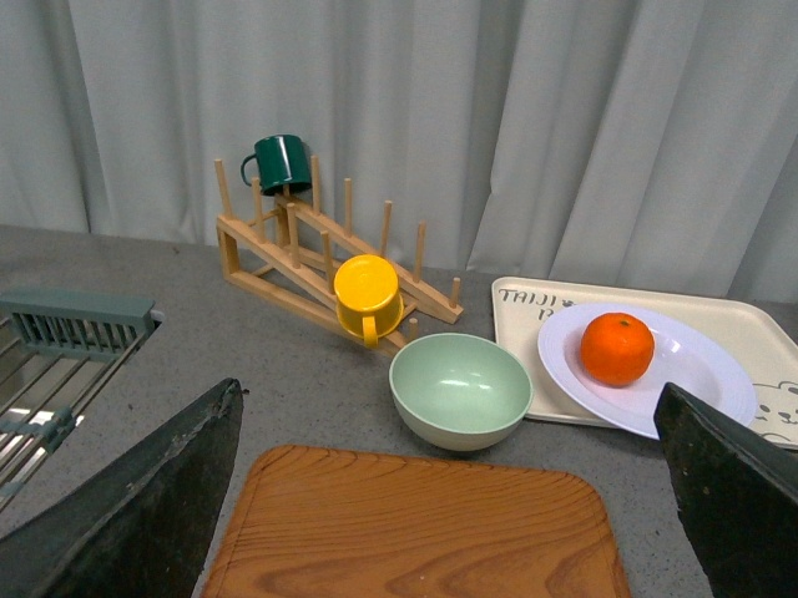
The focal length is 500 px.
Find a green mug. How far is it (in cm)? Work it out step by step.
Position in the image: (281, 161)
Edge pixels: (272, 136), (277, 193)
Size in the image = √((277 − 272)² + (193 − 136)²) = 57 px
True size ≈ 7.7 cm
Depth = focal length × true size / size in the image = 500 × 7.7 / 57 = 67.5 cm
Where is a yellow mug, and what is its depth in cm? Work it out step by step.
Position in the image: (368, 293)
Edge pixels: (358, 256), (378, 345)
Size in the image = √((378 − 358)² + (345 − 256)²) = 91 px
True size ≈ 9.6 cm
Depth = focal length × true size / size in the image = 500 × 9.6 / 91 = 52.7 cm
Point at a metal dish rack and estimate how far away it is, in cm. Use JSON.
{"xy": [57, 363], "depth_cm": 63.3}
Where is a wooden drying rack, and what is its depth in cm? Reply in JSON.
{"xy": [312, 256], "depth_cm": 75.8}
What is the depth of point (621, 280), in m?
0.754
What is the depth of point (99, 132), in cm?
69.7
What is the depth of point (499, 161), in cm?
65.5
